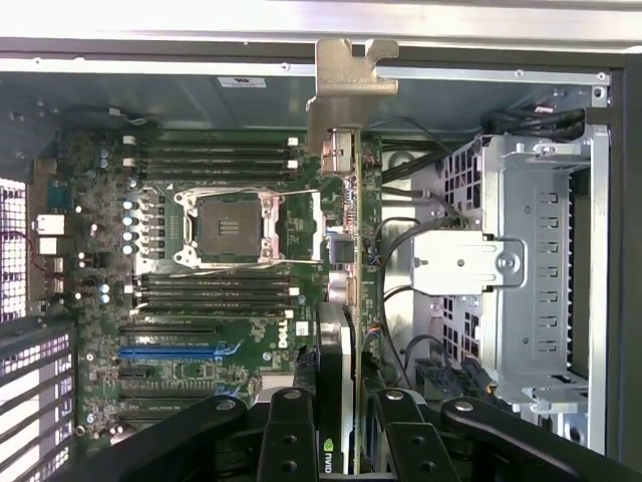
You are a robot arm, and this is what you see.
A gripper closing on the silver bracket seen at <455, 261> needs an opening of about 4.8 cm.
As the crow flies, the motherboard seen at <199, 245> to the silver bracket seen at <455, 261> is 22.7 cm.
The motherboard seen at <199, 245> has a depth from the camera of 36.8 cm.
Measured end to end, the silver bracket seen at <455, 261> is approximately 8.3 cm.
